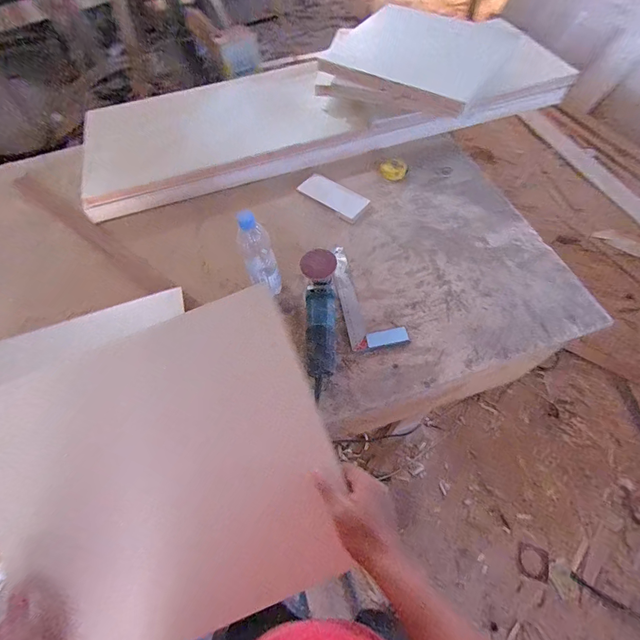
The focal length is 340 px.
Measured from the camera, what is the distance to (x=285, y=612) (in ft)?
1.406

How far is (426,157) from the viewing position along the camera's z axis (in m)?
1.050

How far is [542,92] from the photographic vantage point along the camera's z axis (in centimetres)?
108.4

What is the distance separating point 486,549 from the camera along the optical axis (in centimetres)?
123.2

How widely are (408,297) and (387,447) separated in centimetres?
80.7

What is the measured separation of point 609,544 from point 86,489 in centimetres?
163.2

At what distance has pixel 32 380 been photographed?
64.8 cm

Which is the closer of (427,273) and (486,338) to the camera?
(486,338)

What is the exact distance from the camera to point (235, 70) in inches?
92.70

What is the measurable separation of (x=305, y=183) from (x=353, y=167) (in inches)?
6.05

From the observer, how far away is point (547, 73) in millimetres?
1032

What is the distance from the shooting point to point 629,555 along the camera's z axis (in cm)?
118.7

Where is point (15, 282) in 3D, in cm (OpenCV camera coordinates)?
(-90.5, -11.1, 101.8)

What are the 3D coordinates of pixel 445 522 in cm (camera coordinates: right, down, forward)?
(46.5, 75.0, 126.5)

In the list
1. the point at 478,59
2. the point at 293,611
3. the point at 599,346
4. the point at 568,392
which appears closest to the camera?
the point at 293,611

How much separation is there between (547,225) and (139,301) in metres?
2.099

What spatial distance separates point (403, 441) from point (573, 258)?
1.418 metres

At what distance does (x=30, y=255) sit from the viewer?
3.349ft

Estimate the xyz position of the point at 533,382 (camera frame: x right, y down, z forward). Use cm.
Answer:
(91.4, 26.7, 146.3)

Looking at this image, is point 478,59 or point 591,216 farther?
point 591,216

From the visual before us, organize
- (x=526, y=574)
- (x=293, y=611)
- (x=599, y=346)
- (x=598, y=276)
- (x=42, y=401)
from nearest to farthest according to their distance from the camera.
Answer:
1. (x=293, y=611)
2. (x=42, y=401)
3. (x=526, y=574)
4. (x=599, y=346)
5. (x=598, y=276)

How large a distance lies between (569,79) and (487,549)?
160.0 centimetres

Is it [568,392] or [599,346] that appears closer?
[568,392]
